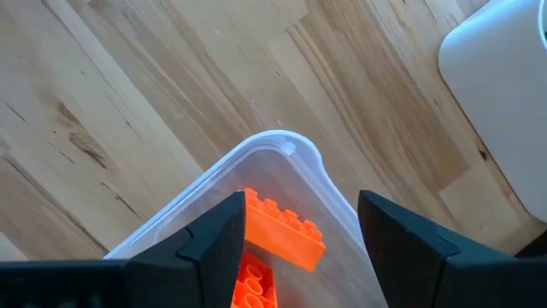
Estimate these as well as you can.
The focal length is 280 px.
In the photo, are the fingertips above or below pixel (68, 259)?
above

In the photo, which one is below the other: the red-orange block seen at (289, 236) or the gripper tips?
the red-orange block seen at (289, 236)

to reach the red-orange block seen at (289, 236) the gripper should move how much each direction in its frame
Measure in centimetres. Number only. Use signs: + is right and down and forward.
(-0.4, +5.4, +5.0)

